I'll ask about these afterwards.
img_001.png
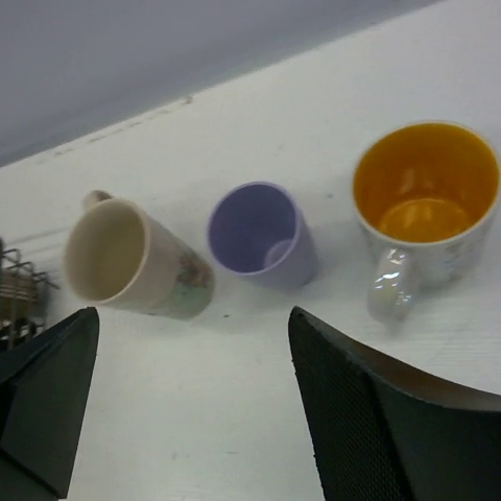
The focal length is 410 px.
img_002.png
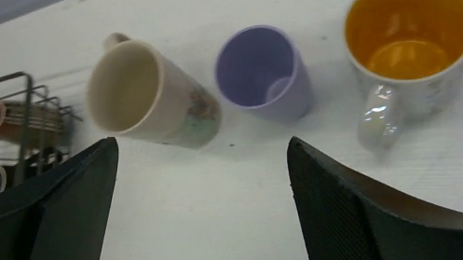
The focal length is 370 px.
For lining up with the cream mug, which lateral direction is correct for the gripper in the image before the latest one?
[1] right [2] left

2

